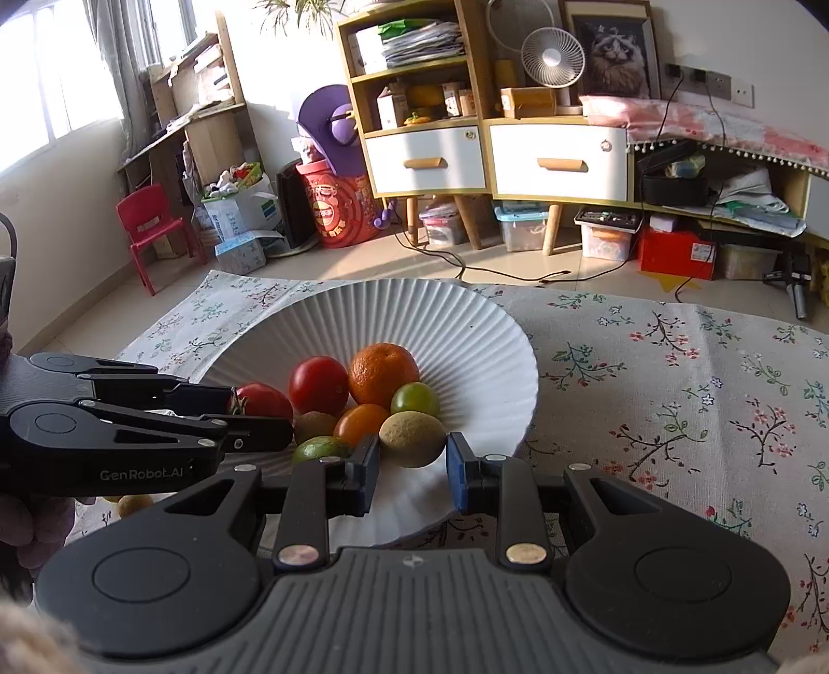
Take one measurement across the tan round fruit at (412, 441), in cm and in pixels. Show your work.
Actual span ≈ 2.0 cm
Endpoints: (412, 411), (412, 467)
Span in pixels = 467 - 411 = 56 px
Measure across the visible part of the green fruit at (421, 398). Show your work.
Actual span ≈ 2.3 cm
Endpoints: (393, 397), (439, 400)
Span in pixels = √((439 - 393)² + (400 - 397)²) = 46 px
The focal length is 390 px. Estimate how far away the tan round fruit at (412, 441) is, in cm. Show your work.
Depth = focal length × actual span / span in pixels = 390 × 2.0 / 56 = 13.9 cm
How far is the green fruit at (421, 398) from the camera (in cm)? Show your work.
Depth = focal length × actual span / span in pixels = 390 × 2.3 / 46 = 19.5 cm
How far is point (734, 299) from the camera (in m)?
0.720
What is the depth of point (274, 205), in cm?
151.1
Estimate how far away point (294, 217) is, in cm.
131.5
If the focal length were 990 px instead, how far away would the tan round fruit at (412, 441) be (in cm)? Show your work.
Depth = focal length × actual span / span in pixels = 990 × 2.0 / 56 = 35.4 cm
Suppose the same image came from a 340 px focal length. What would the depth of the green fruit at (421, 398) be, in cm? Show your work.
Depth = focal length × actual span / span in pixels = 340 × 2.3 / 46 = 17.0 cm
